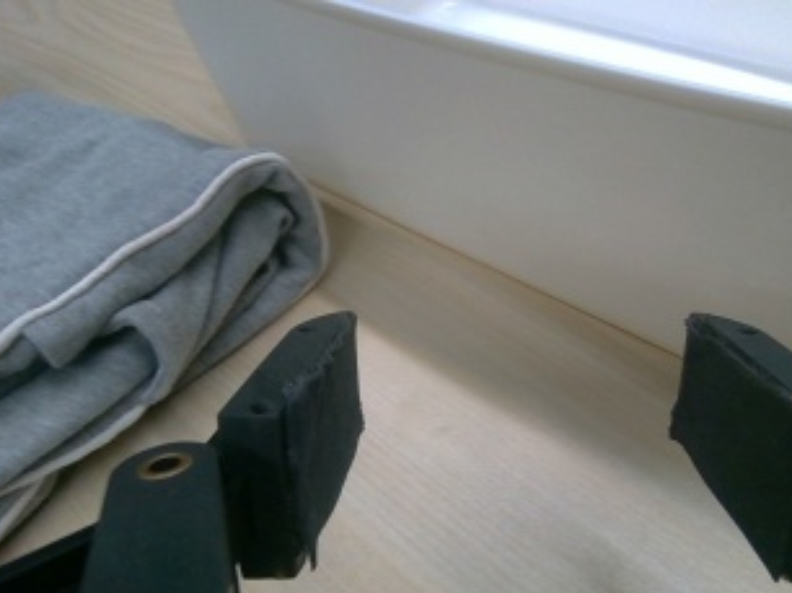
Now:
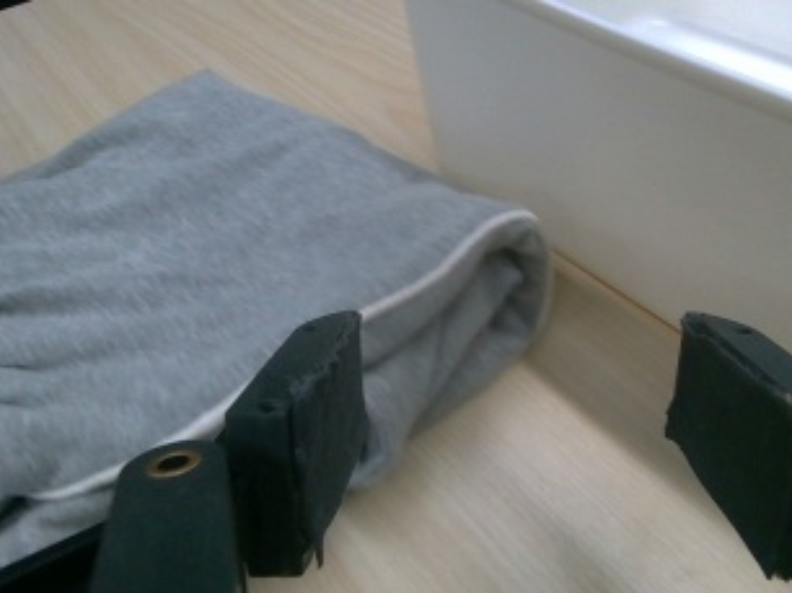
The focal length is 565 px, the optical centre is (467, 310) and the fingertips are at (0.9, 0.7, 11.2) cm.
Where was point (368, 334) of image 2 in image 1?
[133, 266]
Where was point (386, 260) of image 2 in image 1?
[154, 208]
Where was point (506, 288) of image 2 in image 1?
[276, 225]
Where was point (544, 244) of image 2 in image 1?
[301, 183]
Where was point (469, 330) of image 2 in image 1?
[249, 263]
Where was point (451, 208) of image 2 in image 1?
[213, 160]
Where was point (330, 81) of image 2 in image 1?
[156, 88]
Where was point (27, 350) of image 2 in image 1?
out of view
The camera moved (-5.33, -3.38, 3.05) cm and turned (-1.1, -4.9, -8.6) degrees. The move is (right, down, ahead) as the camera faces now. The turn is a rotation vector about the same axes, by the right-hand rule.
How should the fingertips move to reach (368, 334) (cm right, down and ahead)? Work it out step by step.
Match in image 1: (133, 266)
Lens distortion: small
With the camera's turn undone = (133, 266) rotated by (1.1, 4.9, 8.6) degrees = (205, 213)
Disparity in x = 205 − 368 = -163 px
Pixels from centre = 205 − 467 = -262 px
Depth = (focal length × move right − pixels from centre × move ahead) ÷ disparity = (565 × (-5.33) − (-262) × 3.05) ÷ (-163) = (-3011.45 − (-799.1)) ÷ (-163) = -2212.35 ÷ (-163) = 13.6 cm
Right of the camera = (x − centre x) × depth ÷ focal length = (368 − 467) × 13.6 ÷ 565 = -2.4 cm
Down from the camera = (y − centre y) × depth ÷ focal length = (334 − 310) × 13.6 ÷ 565 = 0.6 cm
From the fingertips = (right, down, depth) − fingertips = (-2.4, 0.6, 13.6) − (0.9, 0.7, 11.2) = (-3.3, -0.1, 2.4) cm
Between the fingers? no
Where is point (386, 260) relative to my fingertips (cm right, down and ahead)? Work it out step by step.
Match in image 1: (154, 208)
Lens distortion: small
With the camera's turn undone = (154, 208) rotated by (1.1, 4.9, 8.6) degrees = (232, 161)
Disparity in x = 232 − 386 = -154 px
Pixels from centre = 232 − 467 = -235 px
Depth = (focal length × move right − pixels from centre × move ahead) ÷ disparity = (565 × (-5.33) − (-235) × 3.05) ÷ (-154) = (-3011.45 − (-716.75)) ÷ (-154) = -2294.7 ÷ (-154) = 14.9 cm
Right of the camera = (x − centre x) × depth ÷ focal length = (386 − 467) × 14.9 ÷ 565 = -2.1 cm
Down from the camera = (y − centre y) × depth ÷ focal length = (260 − 310) × 14.9 ÷ 565 = -1.3 cm
From the fingertips = (right, down, depth) − fingertips = (-2.1, -1.3, 14.9) − (0.9, 0.7, 11.2) = (-3.0, -2.0, 3.7) cm
Between the fingers? no
